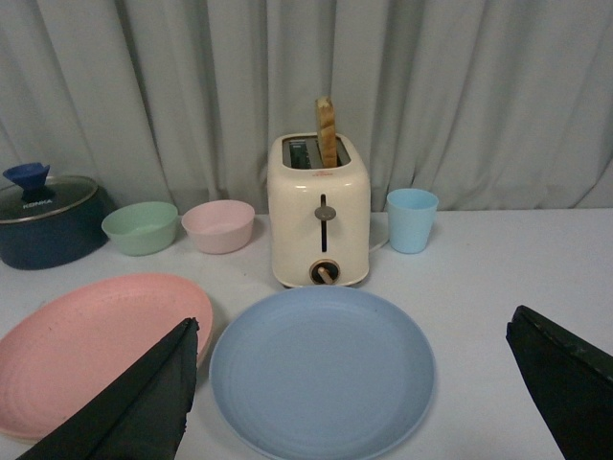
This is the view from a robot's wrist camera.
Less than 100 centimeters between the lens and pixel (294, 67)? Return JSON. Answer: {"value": true}
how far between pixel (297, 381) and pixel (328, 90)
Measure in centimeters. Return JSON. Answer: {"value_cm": 42.5}
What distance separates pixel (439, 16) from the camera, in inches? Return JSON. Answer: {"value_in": 20.6}
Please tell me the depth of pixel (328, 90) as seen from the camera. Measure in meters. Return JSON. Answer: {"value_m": 0.588}
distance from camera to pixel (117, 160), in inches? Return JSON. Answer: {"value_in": 25.5}
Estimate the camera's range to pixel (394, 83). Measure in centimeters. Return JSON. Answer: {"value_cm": 59.4}
